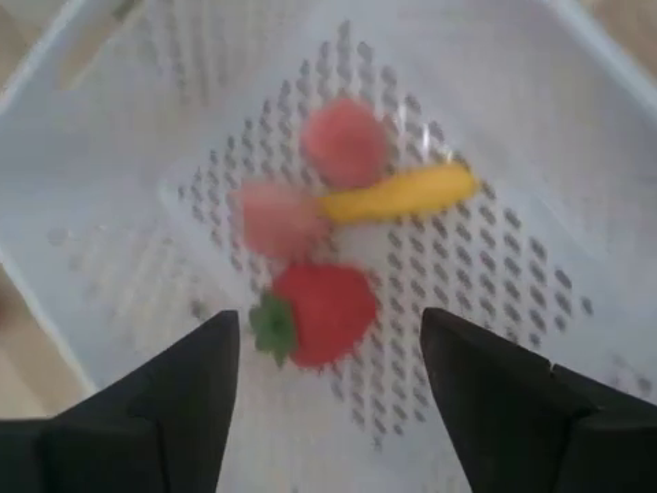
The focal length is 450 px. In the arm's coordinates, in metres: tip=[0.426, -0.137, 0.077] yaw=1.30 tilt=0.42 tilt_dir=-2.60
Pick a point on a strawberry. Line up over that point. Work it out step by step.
Strawberry: pixel (318, 312)
Spot straight below the gripper: (366, 289)
Gap right in the picture ≈ -0.016 m
Gap up in the picture ≈ -0.007 m
Picture right, in the arm's axes = (cos(yaw), sin(yaw)) = (cos(1.30), sin(1.30)) = (0.267, 0.964)
Picture up, in the arm's axes = (-sin(yaw), cos(yaw)) = (-0.964, 0.267)
Move = gap right · picture right + gap up · picture up = -0.016 · (0.267, 0.964) + (-0.007) · (-0.964, 0.267) = (0.002, -0.017) m
New position = tip + move = (0.426, -0.137) + (0.002, -0.017) = (0.428, -0.154) m
Length of the move = √(0.002² + (-0.017)²) = 0.017 m
Lined up already (within 0.02 m)? 0.017 < 0.02, so yes
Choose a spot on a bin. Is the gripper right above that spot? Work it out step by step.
Bin: pixel (55, 125)
Spot straight below the gripper: (366, 289)
Gap right in the picture ≈ -0.094 m
Gap up in the picture ≈ 0.056 m
Picture right, in the arm's axes = (cos(yaw), sin(yaw)) = (cos(1.30), sin(1.30)) = (0.267, 0.964)
Picture up, in the arm's axes = (-sin(yaw), cos(yaw)) = (-0.964, 0.267)
Move = gap right · picture right + gap up · picture up = -0.094 · (0.267, 0.964) + 0.056 · (-0.964, 0.267) = (-0.079, -0.076) m
New position = tip + move = (0.426, -0.137) + (-0.079, -0.076) = (0.347, -0.213) m
Length of the move = √((-0.079)² + (-0.076)²) = 0.110 m
Lined up (within 0.02 m)? 0.110 ≥ 0.02, so no
